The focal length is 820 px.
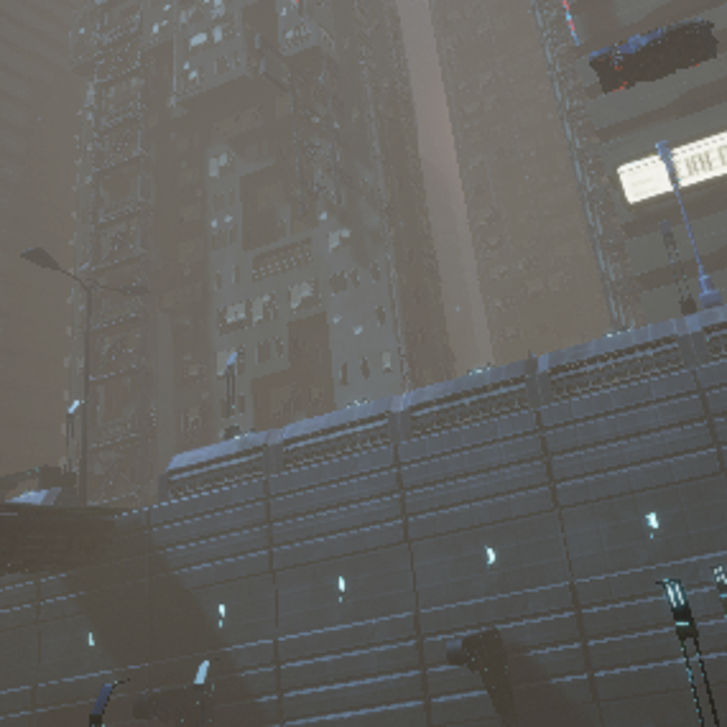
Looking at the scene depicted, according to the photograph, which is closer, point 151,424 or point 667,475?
point 667,475

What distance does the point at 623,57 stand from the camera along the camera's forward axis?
26986mm

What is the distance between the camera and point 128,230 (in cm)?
6166

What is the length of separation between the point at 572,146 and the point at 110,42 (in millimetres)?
39523

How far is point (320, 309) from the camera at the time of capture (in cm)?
5393

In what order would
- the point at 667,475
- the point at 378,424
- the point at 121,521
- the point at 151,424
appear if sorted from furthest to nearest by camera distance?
the point at 151,424 → the point at 121,521 → the point at 378,424 → the point at 667,475

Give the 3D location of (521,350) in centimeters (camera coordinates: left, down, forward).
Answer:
(-1430, -137, 7281)

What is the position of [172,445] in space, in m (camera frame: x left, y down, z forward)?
(11.96, 4.69, 57.24)

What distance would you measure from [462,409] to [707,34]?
1687cm

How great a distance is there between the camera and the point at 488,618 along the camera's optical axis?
100ft

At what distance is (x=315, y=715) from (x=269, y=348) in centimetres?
2648

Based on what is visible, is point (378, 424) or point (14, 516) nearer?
point (378, 424)

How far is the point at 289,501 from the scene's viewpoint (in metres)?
35.5

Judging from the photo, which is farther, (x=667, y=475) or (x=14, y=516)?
(x=14, y=516)

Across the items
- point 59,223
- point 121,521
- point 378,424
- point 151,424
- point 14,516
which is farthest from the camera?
point 59,223

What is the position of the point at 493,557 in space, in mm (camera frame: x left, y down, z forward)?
(-4869, 6740, 30927)

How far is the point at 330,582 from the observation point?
1343 inches

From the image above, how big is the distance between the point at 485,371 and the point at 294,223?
2952cm

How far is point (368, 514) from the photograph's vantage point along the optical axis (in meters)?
33.6

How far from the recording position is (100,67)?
215ft

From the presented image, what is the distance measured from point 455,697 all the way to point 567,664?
4237 millimetres

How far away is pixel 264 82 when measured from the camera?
2339 inches

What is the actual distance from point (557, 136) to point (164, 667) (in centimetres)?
5676
